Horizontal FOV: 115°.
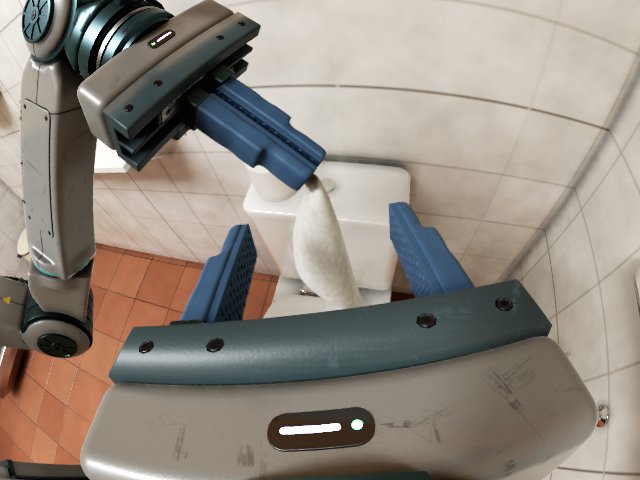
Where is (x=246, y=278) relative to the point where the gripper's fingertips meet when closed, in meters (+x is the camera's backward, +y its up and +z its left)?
(0.021, -0.023, 0.034)

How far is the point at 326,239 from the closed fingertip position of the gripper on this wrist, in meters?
0.043

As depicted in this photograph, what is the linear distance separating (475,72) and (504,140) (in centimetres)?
18.6

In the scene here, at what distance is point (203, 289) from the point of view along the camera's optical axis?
114mm

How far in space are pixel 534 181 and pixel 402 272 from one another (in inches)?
25.86

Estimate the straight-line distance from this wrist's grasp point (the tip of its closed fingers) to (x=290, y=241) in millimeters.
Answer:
647

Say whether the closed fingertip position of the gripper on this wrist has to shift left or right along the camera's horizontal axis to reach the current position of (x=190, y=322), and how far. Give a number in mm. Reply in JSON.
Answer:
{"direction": "left", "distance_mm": 41}

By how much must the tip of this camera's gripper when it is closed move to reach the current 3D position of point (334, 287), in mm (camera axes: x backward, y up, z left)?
(-62, -39, -10)

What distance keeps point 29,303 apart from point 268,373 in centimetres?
41.2

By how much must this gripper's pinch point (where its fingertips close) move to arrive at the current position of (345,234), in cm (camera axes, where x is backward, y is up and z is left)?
(-55.9, 0.7, -5.7)

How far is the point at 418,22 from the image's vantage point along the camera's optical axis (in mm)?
439

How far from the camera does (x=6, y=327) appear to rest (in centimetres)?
24.3

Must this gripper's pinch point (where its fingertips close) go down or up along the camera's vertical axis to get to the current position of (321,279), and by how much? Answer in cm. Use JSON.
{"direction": "down", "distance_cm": 3.3}

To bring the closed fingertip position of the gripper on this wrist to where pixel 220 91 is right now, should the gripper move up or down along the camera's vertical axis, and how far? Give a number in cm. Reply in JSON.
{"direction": "up", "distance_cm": 7.9}

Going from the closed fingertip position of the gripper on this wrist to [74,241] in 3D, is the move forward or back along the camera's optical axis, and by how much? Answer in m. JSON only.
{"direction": "forward", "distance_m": 0.081}

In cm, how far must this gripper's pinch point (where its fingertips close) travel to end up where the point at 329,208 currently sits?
3.6

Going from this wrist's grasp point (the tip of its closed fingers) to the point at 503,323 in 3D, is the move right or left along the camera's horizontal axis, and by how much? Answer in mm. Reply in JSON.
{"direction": "right", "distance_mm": 42}

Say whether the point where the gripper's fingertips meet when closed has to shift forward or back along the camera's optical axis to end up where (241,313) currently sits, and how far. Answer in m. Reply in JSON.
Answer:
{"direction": "back", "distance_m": 0.036}

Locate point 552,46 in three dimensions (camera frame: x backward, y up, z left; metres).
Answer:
(-0.386, 0.343, -0.413)

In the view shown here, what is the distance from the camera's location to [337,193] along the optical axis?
27.82 inches
